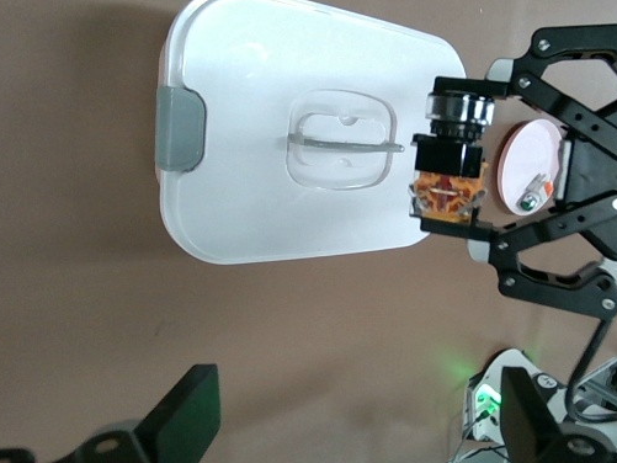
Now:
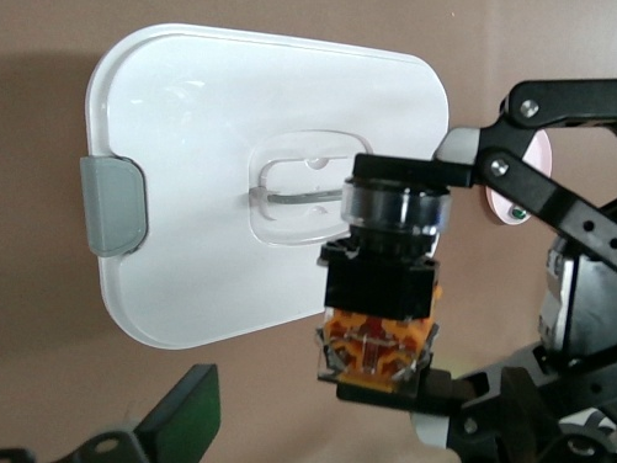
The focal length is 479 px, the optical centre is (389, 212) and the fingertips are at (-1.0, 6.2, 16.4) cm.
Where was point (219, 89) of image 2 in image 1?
[274, 44]
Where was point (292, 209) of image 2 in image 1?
[322, 158]
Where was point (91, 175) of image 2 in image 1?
[166, 101]
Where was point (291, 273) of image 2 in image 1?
[316, 214]
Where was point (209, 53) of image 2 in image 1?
[269, 13]
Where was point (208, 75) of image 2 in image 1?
[266, 32]
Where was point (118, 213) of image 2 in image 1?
[183, 136]
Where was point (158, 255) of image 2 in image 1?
[209, 177]
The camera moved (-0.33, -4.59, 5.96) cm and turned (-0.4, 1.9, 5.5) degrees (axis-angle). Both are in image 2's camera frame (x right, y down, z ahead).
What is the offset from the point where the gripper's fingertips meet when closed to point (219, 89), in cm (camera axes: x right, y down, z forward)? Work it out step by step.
Match in image 1: (274, 44)
Lens distortion: small
Corrected for the turn = (274, 44) rotated by (0.4, -1.9, -5.5) degrees = (241, 51)
Parallax in y = 51 - 89 = -38 px
Pixels from centre = 51 - 212 = -161 px
Depth = (focal length · move down - pixels from centre · move ahead) / parallax = (479 · (-4.59) - (-161) · 5.96) / (-38) = (-2198.61 - (-959.56)) / (-38) = -1239.05 / (-38) = 32.6 cm
Right of the camera = (x - centre x) · depth / focal length = (219 - 389) · 32.6 / 479 = -11.6 cm
Down from the camera = (y - centre y) · depth / focal length = (89 - 212) · 32.6 / 479 = -8.4 cm
Offset = (right, down, depth) - fingertips = (-11.6, -8.4, 32.6) - (-1.0, 6.2, 16.4) = (-10.6, -14.6, 16.2) cm
Would closing now pinch that exact spot? no
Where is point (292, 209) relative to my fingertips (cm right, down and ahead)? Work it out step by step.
Match in image 1: (322, 158)
Lens distortion: small
Corrected for the turn = (322, 158) rotated by (0.4, -1.9, -5.5) degrees = (301, 162)
Parallax in y = 162 - 209 = -47 px
Pixels from centre = 162 - 212 = -50 px
Depth = (focal length · move down - pixels from centre · move ahead) / parallax = (479 · (-4.59) - (-50) · 5.96) / (-47) = (-2198.61 - (-298)) / (-47) = -1900.61 / (-47) = 40.4 cm
Right of the camera = (x - centre x) · depth / focal length = (292 - 389) · 40.4 / 479 = -8.2 cm
Down from the camera = (y - centre y) · depth / focal length = (209 - 212) · 40.4 / 479 = -0.3 cm
Offset = (right, down, depth) - fingertips = (-8.2, -0.3, 40.4) - (-1.0, 6.2, 16.4) = (-7.2, -6.5, 24.0) cm
Would closing now pinch that exact spot? no
